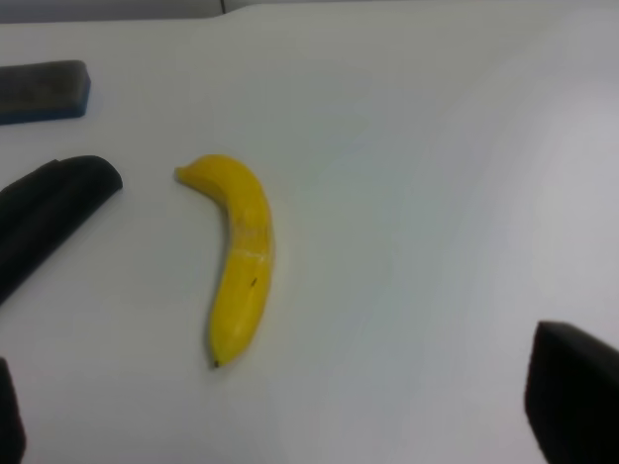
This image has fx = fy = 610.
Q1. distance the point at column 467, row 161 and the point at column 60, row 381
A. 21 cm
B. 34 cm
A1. B

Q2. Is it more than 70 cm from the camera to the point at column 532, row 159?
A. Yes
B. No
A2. B

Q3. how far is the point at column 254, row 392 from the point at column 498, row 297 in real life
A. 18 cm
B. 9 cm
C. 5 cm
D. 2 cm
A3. A

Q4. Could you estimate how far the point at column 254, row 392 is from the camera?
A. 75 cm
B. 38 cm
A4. B

